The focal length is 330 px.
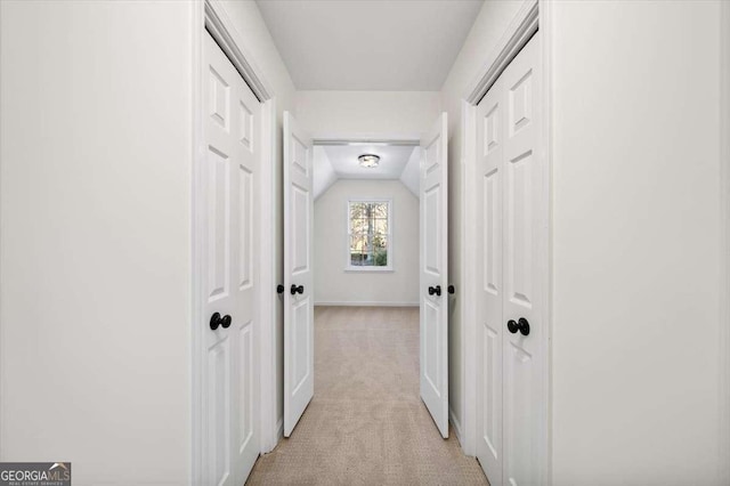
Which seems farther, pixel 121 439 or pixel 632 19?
pixel 121 439

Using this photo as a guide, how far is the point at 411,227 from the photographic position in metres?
6.70

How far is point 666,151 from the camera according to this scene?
28.2 inches

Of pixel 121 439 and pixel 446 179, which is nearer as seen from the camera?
pixel 121 439

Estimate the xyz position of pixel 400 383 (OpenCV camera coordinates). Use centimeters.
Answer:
(31, 121, 282)

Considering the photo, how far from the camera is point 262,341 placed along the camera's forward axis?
5.97 ft

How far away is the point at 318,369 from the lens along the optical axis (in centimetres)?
319

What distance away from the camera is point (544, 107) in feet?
3.48

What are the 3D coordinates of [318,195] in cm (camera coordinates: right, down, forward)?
(-92, -95, 656)

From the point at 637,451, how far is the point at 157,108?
158cm

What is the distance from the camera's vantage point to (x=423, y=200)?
2484 millimetres

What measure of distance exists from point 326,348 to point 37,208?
3284 millimetres

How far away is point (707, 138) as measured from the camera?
659 mm

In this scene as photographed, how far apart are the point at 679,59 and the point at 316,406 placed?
8.36 feet

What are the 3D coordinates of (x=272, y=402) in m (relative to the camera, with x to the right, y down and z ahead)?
(-0.53, 0.90, 1.86)

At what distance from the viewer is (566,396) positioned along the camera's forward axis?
974 mm

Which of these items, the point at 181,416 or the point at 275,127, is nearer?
the point at 181,416

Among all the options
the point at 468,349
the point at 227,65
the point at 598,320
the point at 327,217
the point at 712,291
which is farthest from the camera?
the point at 327,217

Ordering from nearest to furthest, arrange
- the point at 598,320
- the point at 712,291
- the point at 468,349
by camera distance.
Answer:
the point at 712,291, the point at 598,320, the point at 468,349

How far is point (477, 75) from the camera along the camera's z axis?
1677 mm

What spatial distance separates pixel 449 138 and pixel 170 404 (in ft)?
6.79

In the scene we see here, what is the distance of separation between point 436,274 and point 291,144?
1231 mm

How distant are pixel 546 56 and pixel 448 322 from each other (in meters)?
1.66
